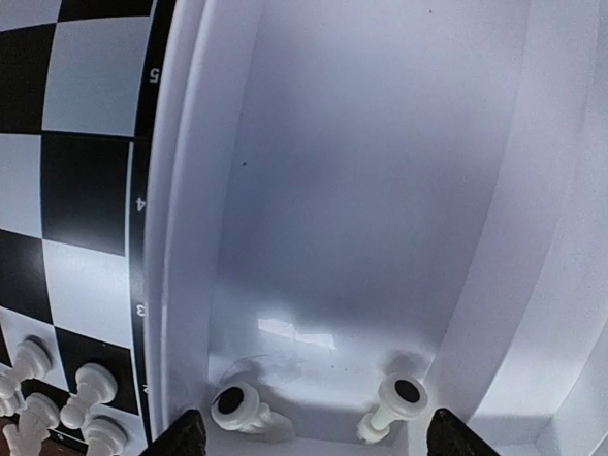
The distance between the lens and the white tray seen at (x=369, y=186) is 93mm.
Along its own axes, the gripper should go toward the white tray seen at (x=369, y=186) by 14mm to the right and 64mm up.
